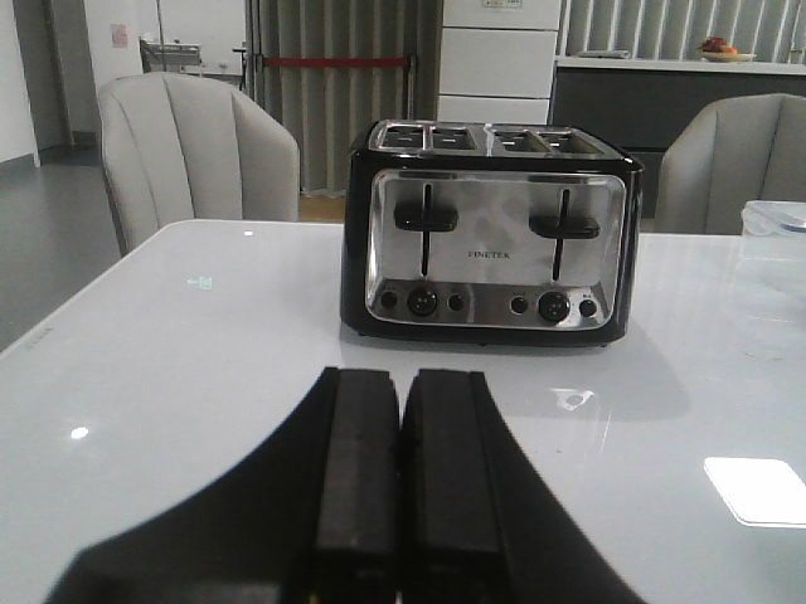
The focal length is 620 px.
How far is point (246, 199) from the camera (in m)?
1.717
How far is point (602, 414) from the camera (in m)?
0.475
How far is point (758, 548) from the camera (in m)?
0.354
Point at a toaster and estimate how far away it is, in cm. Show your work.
Pixel: (491, 233)
Edge pixels: (345, 225), (636, 241)
Size in pixels = √((636 − 345)² + (241 − 225)²) = 291 px
True size ≈ 25.1 cm
Distance = focal length × true size / size in pixels = 620 × 25.1 / 291 = 53.5 cm
